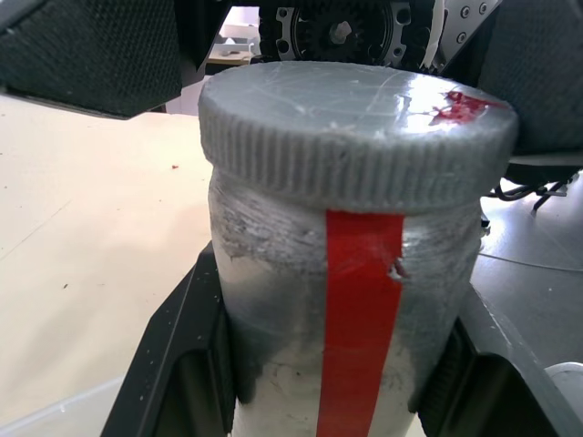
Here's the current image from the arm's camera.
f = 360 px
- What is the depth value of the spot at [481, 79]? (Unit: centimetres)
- 7.1 cm.
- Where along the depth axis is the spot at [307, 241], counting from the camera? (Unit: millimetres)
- 53 mm.
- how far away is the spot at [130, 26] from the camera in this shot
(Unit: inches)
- 2.5 in.
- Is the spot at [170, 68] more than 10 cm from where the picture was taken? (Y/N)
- N.
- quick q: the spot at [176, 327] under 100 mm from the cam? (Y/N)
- Y.
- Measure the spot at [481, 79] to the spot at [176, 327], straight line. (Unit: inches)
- 2.9 in.
